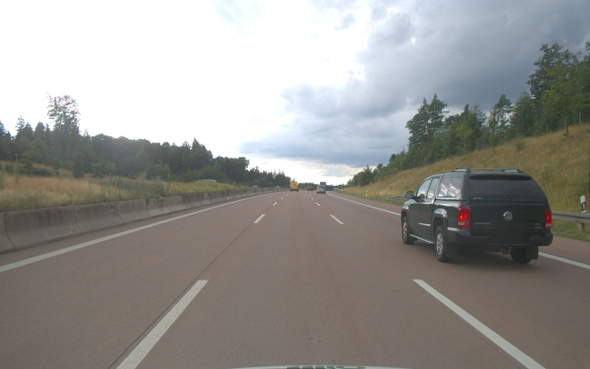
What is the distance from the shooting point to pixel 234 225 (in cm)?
1824

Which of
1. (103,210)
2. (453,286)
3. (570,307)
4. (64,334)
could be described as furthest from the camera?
(103,210)

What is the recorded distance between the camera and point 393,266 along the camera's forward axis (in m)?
9.41

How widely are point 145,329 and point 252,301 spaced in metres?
1.53

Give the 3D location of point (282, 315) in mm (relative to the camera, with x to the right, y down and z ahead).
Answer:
(-208, 1500, 5815)

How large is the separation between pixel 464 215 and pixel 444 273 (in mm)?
1037

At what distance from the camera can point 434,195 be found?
11241mm

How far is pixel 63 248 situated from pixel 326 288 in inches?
283

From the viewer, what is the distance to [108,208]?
55.4ft

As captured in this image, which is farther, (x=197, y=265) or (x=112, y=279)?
(x=197, y=265)

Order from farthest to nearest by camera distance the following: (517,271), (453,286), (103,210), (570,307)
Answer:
1. (103,210)
2. (517,271)
3. (453,286)
4. (570,307)

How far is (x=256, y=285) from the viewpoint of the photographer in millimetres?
7584

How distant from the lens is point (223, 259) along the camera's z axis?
10.1 meters

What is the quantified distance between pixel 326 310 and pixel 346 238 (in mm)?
8292

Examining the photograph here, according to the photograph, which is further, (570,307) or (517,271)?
(517,271)

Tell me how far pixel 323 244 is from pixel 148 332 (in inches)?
316

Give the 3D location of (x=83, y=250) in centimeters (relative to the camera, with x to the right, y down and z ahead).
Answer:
(-482, 147, 1104)

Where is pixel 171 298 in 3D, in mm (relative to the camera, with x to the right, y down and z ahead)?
(-1708, 1486, 6633)

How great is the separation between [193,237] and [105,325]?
29.0ft

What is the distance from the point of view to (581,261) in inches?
410

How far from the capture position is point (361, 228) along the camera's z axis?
17614mm

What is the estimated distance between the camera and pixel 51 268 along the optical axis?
884cm

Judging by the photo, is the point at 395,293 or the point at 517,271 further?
the point at 517,271
